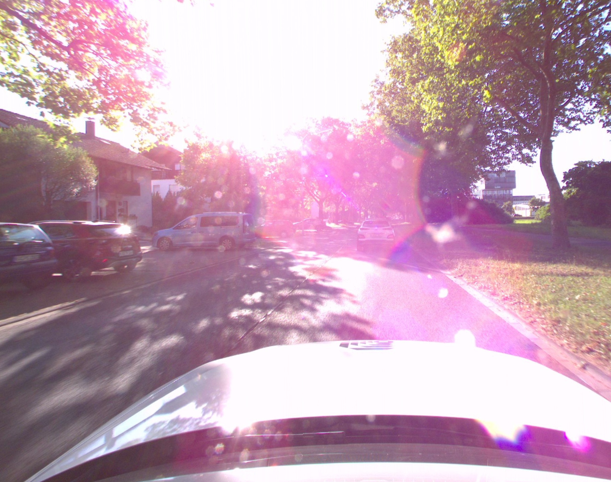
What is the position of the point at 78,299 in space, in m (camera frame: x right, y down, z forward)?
(-4.24, 1.08, 7.31)

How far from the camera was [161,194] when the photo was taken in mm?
41977

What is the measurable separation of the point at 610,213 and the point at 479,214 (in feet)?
97.5

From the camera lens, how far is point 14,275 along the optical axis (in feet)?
23.9

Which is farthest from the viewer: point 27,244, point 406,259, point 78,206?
point 78,206

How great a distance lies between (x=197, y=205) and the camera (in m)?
29.9

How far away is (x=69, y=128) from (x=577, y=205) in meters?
43.7

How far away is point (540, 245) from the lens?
11855mm

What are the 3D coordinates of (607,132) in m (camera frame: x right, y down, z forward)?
(12.57, -4.45, 11.46)

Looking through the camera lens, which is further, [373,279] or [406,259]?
[406,259]

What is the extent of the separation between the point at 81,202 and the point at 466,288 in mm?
24187

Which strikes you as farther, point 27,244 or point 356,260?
point 356,260

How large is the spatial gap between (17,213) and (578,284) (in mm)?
23939

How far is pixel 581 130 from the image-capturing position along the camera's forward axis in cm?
1215

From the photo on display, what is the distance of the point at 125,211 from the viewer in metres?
28.7

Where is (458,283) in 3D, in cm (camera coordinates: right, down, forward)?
(357, 100, 719)

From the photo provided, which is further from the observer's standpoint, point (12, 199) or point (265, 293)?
point (12, 199)

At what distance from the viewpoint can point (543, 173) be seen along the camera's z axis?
10.2 meters

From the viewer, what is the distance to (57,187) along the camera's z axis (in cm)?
1894

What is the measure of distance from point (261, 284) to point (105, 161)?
67.6 ft

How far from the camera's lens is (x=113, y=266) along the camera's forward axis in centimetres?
944

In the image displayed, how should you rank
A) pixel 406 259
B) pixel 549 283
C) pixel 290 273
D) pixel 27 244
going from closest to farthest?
pixel 549 283, pixel 27 244, pixel 290 273, pixel 406 259

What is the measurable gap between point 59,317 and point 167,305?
4.83ft
